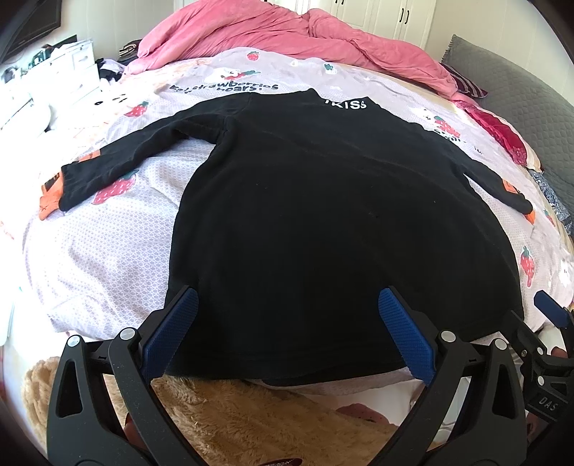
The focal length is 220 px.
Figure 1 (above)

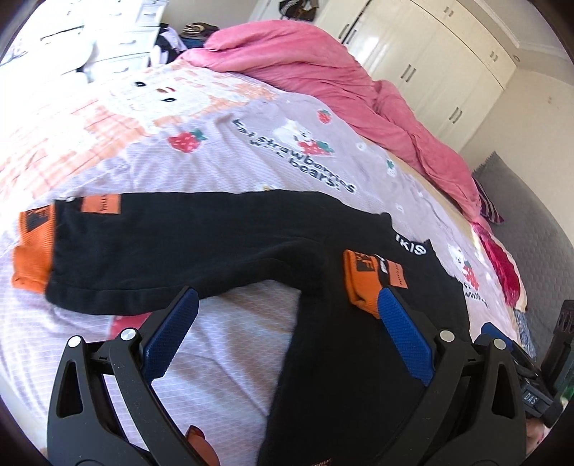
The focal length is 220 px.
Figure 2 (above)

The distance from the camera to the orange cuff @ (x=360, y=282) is 10 in.
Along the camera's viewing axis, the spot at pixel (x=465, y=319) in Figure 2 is 12 in out.
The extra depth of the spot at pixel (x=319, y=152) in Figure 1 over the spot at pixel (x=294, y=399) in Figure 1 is 5 in.
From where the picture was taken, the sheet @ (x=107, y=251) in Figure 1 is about 6 in away.
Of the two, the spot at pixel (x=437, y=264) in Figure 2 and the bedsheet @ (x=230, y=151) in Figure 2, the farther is the spot at pixel (x=437, y=264) in Figure 2.
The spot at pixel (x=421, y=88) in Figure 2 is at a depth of 72 in.
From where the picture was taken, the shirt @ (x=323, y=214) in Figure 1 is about 8 in away.
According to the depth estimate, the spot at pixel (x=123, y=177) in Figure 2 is 8 in from the camera.
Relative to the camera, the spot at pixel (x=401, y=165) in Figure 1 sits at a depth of 11 in.
